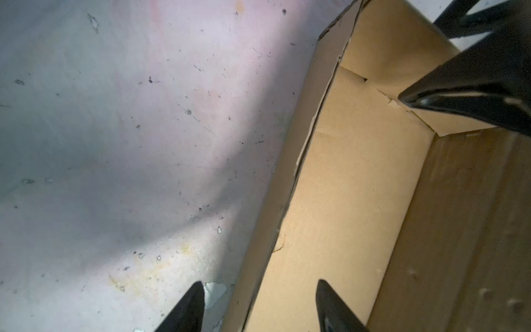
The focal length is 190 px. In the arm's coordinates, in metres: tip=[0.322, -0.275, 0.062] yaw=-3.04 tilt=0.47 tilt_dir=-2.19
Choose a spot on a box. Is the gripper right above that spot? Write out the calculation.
Box: at (345, 200)
Where the gripper would land: (234, 244)
Error right in the picture ≈ 0.099 m
Error up in the picture ≈ 0.025 m
Picture right, in the arm's axes = (cos(yaw), sin(yaw)) = (cos(-3.04), sin(-3.04)) = (-0.995, -0.101)
Picture up, in the arm's axes = (-sin(yaw), cos(yaw)) = (0.101, -0.995)
Move = error right * picture right + error up * picture up = 0.099 * (-0.995, -0.101) + 0.025 * (0.101, -0.995) = (-0.096, -0.035) m
Goal = tip + move = (0.322, -0.275) + (-0.096, -0.035) = (0.226, -0.310) m
Length of the move = sqrt((-0.096)^2 + (-0.035)^2) = 0.102 m
Lined up (within 0.02 m)? 0.102 >= 0.02, so no
